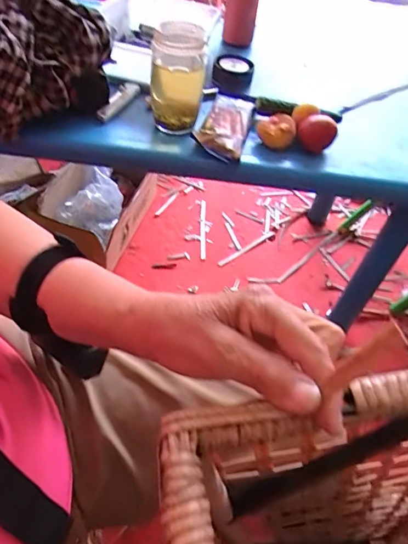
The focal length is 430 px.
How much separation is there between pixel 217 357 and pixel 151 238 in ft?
3.103

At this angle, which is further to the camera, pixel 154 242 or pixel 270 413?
pixel 154 242

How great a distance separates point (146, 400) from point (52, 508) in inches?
4.30

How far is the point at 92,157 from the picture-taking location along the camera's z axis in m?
0.615

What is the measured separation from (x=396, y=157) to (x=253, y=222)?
0.409 meters

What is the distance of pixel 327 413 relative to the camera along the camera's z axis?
0.228 metres

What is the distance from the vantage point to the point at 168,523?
0.697 feet

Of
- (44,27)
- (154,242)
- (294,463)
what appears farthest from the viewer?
(154,242)

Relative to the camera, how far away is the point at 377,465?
37.6 cm

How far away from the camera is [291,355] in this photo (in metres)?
0.242

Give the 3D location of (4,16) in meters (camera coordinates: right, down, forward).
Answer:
(-0.245, -0.313, 0.527)

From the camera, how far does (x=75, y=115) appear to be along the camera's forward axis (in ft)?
1.935

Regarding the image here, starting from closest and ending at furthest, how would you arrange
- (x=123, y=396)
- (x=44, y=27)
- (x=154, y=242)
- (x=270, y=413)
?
(x=270, y=413) → (x=123, y=396) → (x=44, y=27) → (x=154, y=242)

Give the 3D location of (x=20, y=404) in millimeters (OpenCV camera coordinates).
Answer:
(-137, 99, 321)

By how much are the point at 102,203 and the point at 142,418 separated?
0.752m

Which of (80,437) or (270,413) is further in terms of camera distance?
(80,437)

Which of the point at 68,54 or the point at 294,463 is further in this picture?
the point at 68,54

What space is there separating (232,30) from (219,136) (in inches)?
14.75

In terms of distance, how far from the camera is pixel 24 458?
296mm

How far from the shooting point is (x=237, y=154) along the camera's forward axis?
0.606 m

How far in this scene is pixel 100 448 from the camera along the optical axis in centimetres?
36.0

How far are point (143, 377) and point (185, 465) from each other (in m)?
0.171

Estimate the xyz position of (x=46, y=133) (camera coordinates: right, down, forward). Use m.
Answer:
(-0.207, -0.182, 0.567)
